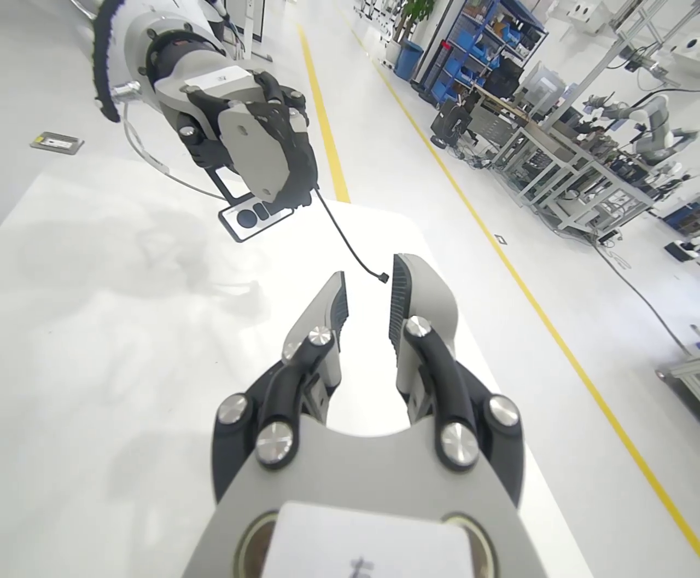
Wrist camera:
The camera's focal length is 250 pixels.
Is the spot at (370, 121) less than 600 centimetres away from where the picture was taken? Yes.
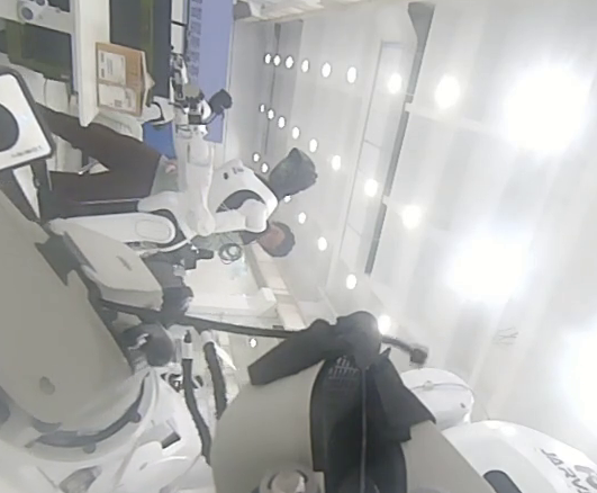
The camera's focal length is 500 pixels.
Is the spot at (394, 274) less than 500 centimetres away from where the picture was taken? No.
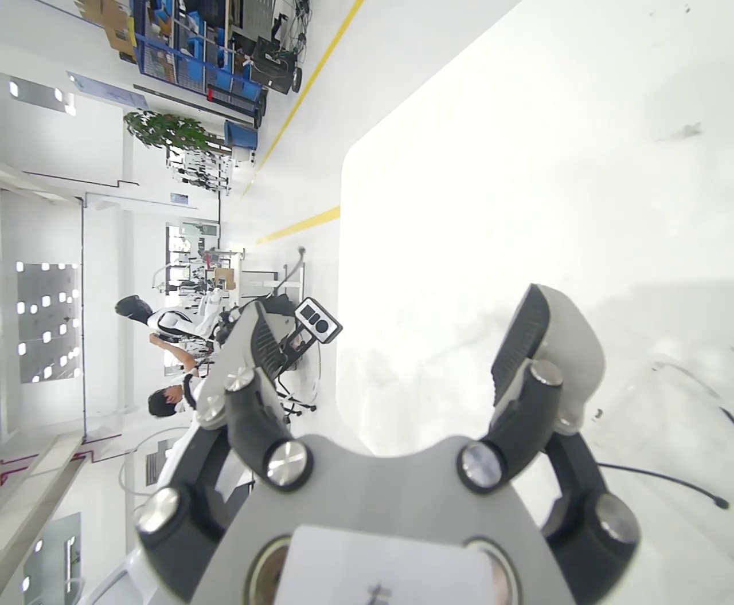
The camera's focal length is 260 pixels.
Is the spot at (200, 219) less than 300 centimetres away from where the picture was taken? No.
